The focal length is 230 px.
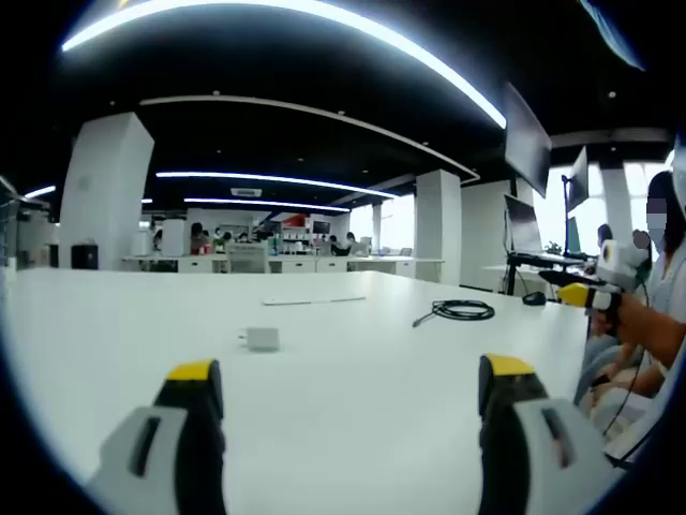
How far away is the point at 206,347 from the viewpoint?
260 mm

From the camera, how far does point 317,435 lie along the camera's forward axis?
135 millimetres

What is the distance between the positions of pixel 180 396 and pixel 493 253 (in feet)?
17.769

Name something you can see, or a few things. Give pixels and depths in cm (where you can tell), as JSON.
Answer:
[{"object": "small white charger adapter", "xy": [262, 338], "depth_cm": 28.1}, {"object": "black cable", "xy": [461, 309]}, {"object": "white table", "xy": [354, 429], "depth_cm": 14.4}, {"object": "flat white strip", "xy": [311, 299], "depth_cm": 60.9}]

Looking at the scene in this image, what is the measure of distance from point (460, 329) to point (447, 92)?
295.4 centimetres

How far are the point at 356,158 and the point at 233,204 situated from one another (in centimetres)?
361.8

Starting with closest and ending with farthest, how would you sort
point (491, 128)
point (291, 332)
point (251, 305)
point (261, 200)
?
1. point (291, 332)
2. point (251, 305)
3. point (491, 128)
4. point (261, 200)

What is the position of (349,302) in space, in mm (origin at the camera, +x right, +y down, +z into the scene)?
(8, 124, 609)

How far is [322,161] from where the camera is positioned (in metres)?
4.345

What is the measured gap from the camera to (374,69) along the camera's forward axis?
6.000ft

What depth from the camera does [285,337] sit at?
338 millimetres

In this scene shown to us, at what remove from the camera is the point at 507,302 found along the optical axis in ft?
1.800

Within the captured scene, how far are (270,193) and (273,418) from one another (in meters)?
6.185

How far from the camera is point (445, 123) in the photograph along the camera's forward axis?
2.765m

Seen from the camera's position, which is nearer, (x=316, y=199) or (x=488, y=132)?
(x=488, y=132)

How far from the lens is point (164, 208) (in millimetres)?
4481

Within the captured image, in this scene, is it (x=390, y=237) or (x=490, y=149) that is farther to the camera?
(x=390, y=237)

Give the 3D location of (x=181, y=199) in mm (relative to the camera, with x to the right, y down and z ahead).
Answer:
(-4468, -1554, 4757)
